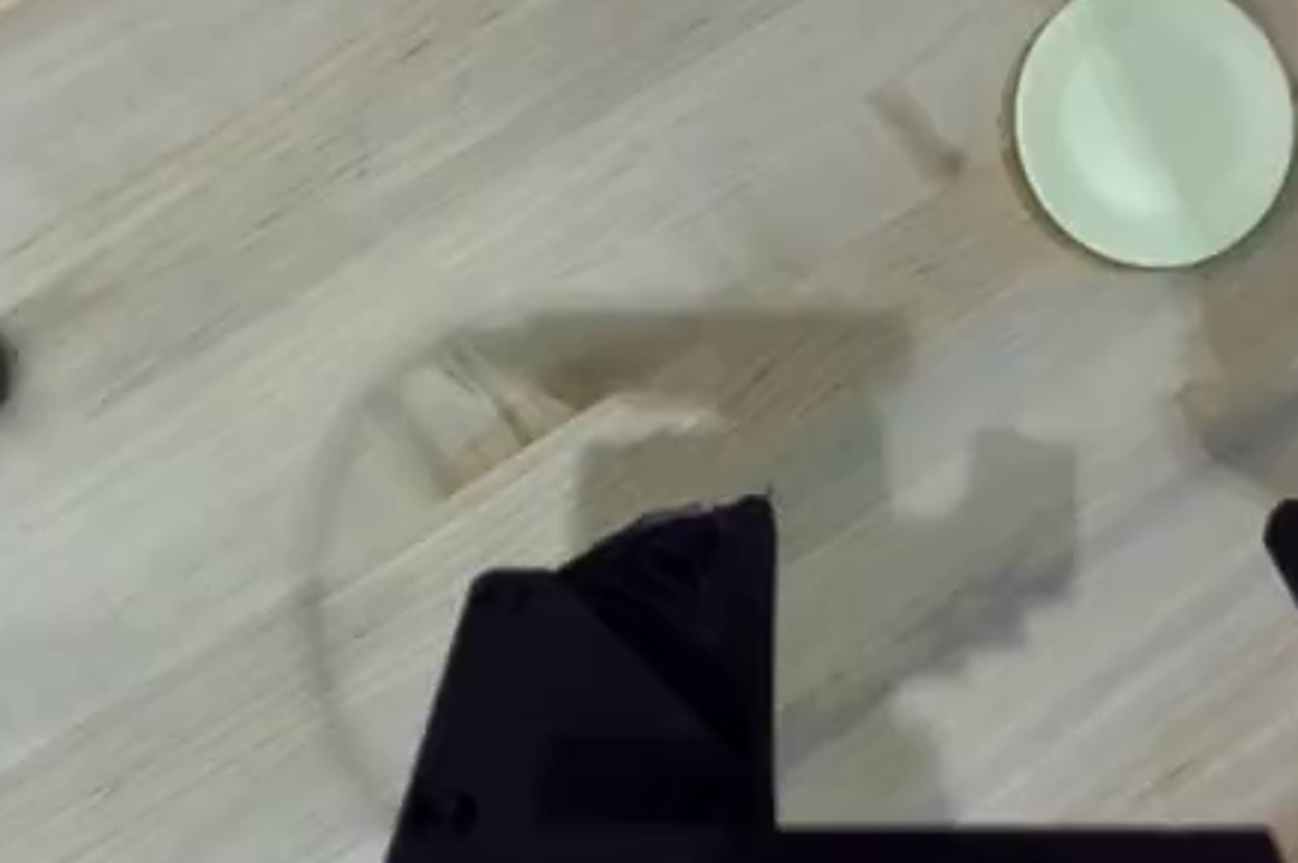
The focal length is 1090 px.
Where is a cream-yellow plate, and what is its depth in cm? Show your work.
Position in the image: (1155, 88)
Opposite edges: (1017, 121), (1293, 121)
Size in pixels = 1293 - 1017 = 276 px
Actual size ≈ 11.2 cm
Distance from the camera = focal length × actual size / size in pixels = 1090 × 11.2 / 276 = 44.2 cm
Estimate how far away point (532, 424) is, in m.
0.41
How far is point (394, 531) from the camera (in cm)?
40.5
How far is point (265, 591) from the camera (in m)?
0.40
